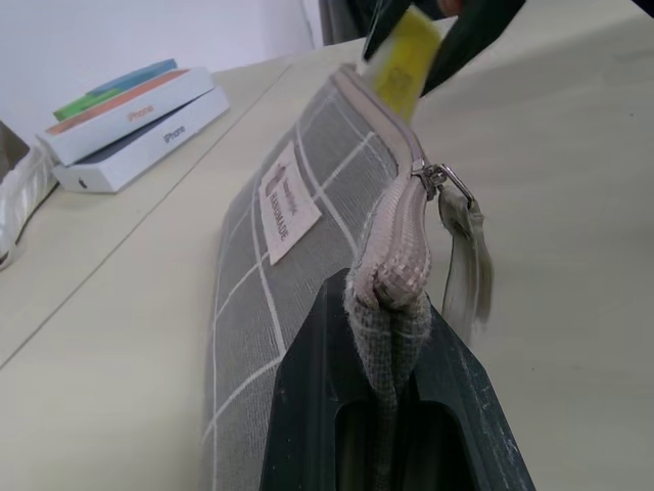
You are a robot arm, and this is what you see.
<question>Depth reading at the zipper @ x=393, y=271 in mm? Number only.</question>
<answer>62</answer>
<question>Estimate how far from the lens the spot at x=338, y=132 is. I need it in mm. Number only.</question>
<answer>153</answer>
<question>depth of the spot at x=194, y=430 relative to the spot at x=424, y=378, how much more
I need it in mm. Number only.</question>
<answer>85</answer>
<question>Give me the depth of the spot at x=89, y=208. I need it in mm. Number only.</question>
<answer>357</answer>
